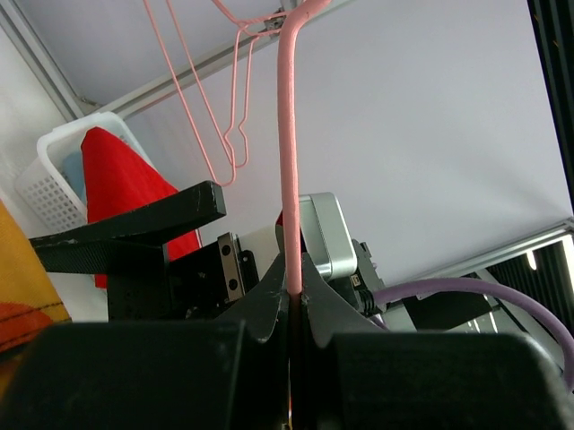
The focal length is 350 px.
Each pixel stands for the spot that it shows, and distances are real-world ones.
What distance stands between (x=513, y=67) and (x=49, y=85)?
927 mm

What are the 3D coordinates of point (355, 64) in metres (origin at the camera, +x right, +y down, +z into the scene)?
(0.129, -0.305, 0.701)

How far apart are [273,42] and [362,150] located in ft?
0.95

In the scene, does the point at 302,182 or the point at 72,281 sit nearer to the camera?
the point at 72,281

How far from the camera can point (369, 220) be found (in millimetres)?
851

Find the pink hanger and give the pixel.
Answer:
(289, 178)

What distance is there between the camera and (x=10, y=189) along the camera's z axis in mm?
527

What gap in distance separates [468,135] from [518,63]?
163 mm

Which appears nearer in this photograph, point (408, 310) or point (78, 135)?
point (78, 135)

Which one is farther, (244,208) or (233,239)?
(244,208)

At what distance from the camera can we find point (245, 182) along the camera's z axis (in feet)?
2.64

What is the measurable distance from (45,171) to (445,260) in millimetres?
866

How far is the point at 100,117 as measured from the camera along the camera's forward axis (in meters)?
0.64

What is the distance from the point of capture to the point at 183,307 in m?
0.21

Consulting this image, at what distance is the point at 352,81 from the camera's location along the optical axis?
0.71 meters

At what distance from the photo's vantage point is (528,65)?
0.70 meters

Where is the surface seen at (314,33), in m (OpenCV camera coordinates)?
(0.044, -0.354, 0.677)

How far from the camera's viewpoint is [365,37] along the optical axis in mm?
680
